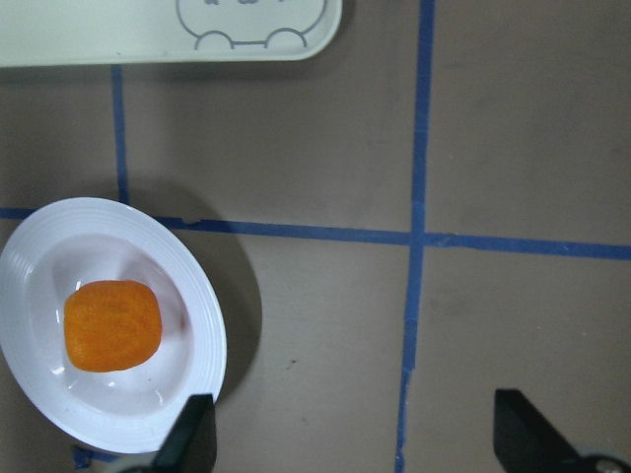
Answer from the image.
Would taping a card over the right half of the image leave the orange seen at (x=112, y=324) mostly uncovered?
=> Yes.
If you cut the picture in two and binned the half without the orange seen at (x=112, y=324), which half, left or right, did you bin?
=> Right.
